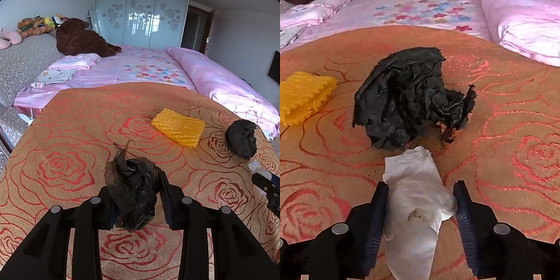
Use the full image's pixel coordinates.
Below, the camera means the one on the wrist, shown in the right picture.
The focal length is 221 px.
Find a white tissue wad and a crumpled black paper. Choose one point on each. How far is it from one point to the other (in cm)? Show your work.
White tissue wad: at (414, 221), depth ≈ 9.5 cm
Crumpled black paper: at (405, 100), depth ≈ 14.0 cm
Difference in the image plane ≈ 6.2 cm
Depth difference = 14.0 - 9.5 = 4.5 cm
Total distance = sqrt(difference in the image plane^2 + depth difference^2) = sqrt(6.2^2 + 4.5^2) = 7.7 cm
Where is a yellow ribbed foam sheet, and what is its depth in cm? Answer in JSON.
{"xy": [300, 96], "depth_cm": 18.1}
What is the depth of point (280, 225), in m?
0.123
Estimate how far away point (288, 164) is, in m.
0.158
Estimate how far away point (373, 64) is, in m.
0.250
